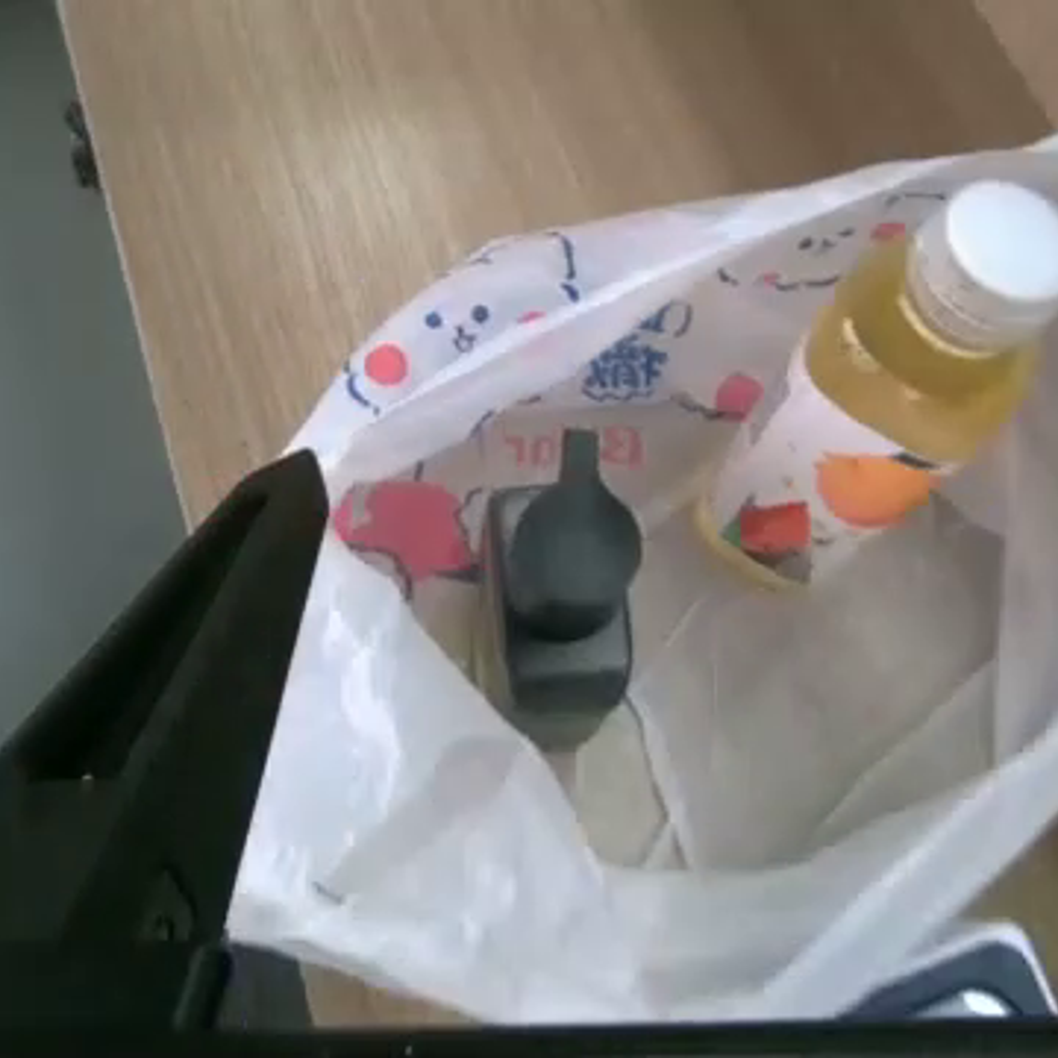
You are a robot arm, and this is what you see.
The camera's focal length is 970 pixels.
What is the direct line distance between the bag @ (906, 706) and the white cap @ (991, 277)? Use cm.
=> 19.4 cm.
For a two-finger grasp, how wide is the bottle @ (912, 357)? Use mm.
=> 59 mm.
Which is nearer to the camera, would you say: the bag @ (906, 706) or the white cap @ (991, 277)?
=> The white cap.
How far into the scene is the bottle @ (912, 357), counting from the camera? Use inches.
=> 10.3 in.
